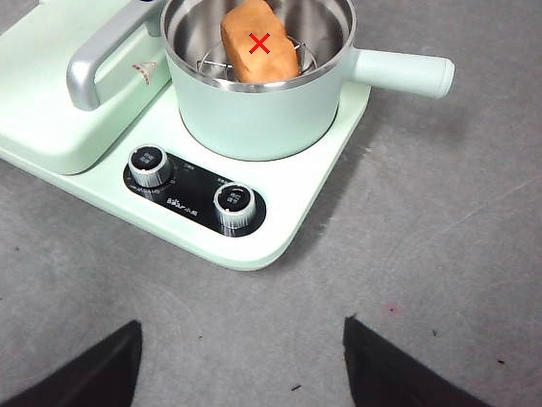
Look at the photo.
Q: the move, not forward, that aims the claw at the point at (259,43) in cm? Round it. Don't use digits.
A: right one centimetre, then up eight centimetres
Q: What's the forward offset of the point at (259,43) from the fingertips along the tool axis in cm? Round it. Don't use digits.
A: twenty-seven centimetres
